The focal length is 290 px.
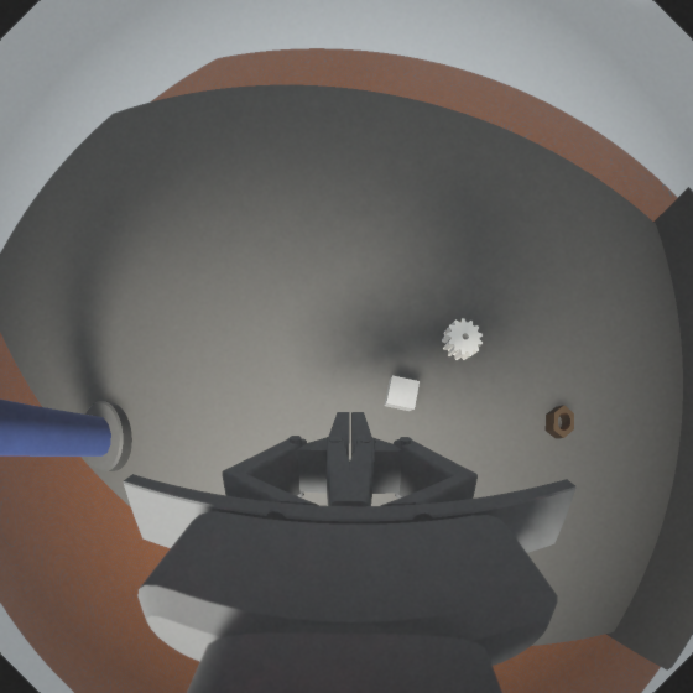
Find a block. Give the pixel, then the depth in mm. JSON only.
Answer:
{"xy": [401, 394], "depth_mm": 253}

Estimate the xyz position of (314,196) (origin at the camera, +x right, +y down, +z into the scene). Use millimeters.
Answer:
(-44, -209, 361)

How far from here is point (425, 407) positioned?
10.79 inches

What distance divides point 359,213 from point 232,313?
0.205 metres

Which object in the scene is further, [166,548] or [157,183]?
[166,548]

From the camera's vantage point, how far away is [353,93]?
18.46 inches

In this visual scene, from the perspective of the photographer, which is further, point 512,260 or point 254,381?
point 512,260

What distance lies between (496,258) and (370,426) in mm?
262

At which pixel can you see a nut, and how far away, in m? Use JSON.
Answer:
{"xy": [564, 418], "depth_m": 0.255}

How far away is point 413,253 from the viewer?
327mm

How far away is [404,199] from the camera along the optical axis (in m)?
0.355

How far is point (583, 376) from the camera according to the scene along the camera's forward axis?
274mm

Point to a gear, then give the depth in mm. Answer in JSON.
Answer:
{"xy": [460, 344], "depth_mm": 270}

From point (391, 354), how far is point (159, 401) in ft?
0.889

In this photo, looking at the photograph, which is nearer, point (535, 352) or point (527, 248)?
point (535, 352)

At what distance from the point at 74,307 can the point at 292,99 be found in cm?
60.9

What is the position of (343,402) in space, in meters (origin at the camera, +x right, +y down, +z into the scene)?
(-0.003, 0.055, 0.278)

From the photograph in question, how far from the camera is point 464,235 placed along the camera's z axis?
1.099 ft

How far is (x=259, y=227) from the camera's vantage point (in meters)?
0.348

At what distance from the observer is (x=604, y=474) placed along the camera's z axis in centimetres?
23.5
